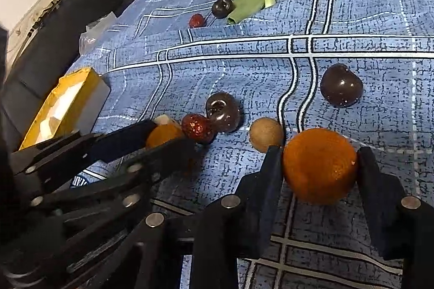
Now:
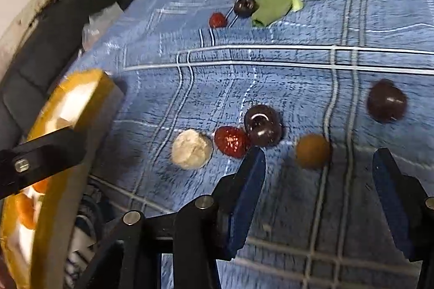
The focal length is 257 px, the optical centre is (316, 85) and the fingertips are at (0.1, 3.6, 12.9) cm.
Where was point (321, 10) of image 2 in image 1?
[288, 5]
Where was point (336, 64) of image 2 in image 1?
[293, 52]
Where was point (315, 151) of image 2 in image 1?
[268, 134]
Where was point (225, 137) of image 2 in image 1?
[189, 123]
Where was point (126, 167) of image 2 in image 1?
[108, 158]
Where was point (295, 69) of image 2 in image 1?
[258, 61]
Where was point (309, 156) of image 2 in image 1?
[262, 140]
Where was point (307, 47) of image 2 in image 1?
[266, 38]
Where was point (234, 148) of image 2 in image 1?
[196, 132]
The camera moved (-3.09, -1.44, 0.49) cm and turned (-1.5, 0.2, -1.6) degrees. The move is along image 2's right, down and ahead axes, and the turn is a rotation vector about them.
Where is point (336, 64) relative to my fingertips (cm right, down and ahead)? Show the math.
Match in image 1: (293, 52)
Lens distortion: small
Without the rotation = (293, 52) rotated by (1.5, -0.2, 1.6) degrees = (293, 44)
Parallax in x = 293 - 336 = -43 px
Pixels from centre = 293 - 316 = -23 px
Depth = (focal length * move right - pixels from centre * move ahead) / parallax = (257 * (-3.09) - (-23) * 0.49) / (-43) = (-794.13 - (-11.27)) / (-43) = -782.86 / (-43) = 18.2 cm
Right of the camera = (x - centre x) * depth / focal length = (336 - 316) * 18.2 / 257 = 1.4 cm
Down from the camera = (y - centre y) * depth / focal length = (64 - 85) * 18.2 / 257 = -1.5 cm
Offset = (right, down, depth) - fingertips = (1.4, -1.5, 18.2) - (0.1, 3.6, 12.9) = (1.3, -5.1, 5.3) cm
Between the fingers? no
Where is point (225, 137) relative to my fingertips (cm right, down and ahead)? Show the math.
Match in image 1: (189, 123)
Lens distortion: too large to triangulate
Depth ~ 16.1 cm
Right of the camera ~ -6.1 cm
Down from the camera ~ 3.4 cm
Offset = (right, down, depth) - fingertips = (-6.1, 3.4, 16.1) - (0.1, 3.6, 12.9) = (-6.2, -0.2, 3.2) cm
Between the fingers? no
